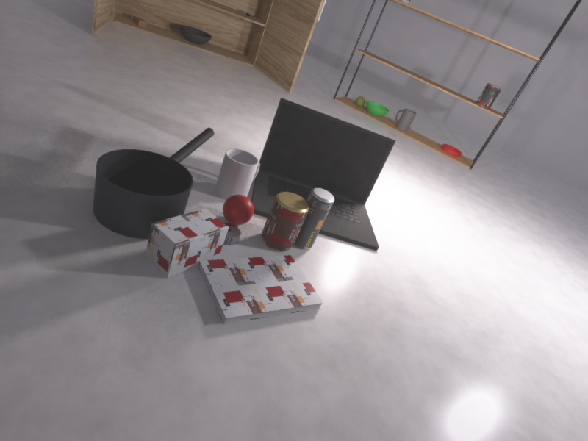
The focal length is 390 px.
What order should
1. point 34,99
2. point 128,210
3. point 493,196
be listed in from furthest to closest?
1. point 493,196
2. point 34,99
3. point 128,210

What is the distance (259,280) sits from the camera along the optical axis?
2.343 ft

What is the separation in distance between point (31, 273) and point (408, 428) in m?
0.599

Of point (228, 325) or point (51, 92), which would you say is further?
point (51, 92)

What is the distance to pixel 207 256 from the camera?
71.7cm

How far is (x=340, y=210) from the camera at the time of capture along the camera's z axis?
1079 mm

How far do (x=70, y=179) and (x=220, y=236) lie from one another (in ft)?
1.120

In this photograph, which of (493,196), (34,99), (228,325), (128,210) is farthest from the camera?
(493,196)

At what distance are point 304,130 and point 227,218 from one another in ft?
1.227

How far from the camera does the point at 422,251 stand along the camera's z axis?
107.7 centimetres

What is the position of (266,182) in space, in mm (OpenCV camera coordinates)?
(-74, -102, 1059)

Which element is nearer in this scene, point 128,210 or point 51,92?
point 128,210

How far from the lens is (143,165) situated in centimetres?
80.8

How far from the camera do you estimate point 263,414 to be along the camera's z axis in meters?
0.519

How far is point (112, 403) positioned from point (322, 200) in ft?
1.676

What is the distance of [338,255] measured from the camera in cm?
90.9

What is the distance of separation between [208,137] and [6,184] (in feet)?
1.319

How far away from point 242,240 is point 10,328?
1.391 feet

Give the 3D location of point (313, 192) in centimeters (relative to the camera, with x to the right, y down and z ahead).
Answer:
(4.1, -5.9, 82.3)

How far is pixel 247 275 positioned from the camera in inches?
28.12

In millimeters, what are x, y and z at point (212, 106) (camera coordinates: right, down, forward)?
(-300, -416, 1439)

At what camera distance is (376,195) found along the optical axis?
129.5 cm
